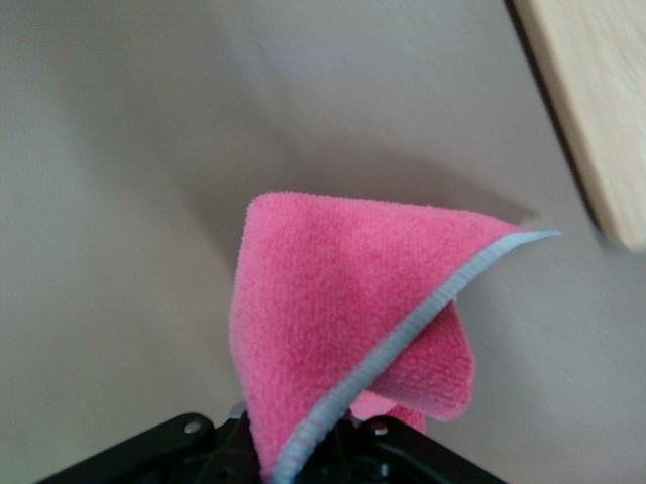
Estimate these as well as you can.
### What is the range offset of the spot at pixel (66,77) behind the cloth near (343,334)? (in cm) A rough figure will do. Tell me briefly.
The spot at pixel (66,77) is farther by 6 cm.

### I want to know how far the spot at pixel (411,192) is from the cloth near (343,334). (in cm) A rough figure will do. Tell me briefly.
They're about 8 cm apart.

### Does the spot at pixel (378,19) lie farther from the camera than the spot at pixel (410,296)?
Yes

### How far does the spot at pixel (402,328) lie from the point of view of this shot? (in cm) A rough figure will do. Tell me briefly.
That's 13 cm.

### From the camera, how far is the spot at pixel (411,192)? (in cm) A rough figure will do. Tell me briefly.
Close to 18 cm.

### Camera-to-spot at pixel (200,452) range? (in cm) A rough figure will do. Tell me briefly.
About 11 cm.

